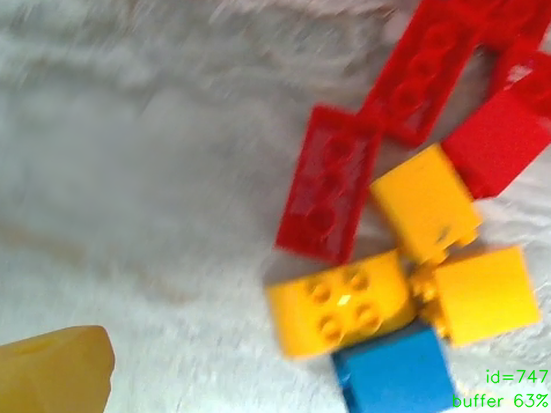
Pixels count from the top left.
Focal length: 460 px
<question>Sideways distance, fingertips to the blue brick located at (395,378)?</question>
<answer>right by 0.9in</answer>
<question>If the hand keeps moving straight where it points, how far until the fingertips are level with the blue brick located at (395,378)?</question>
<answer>roughly 2.2in</answer>
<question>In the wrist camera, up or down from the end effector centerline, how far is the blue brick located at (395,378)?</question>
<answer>down by 2.9in</answer>
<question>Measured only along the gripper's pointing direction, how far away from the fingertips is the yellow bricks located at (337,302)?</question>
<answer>roughly 3.1in</answer>
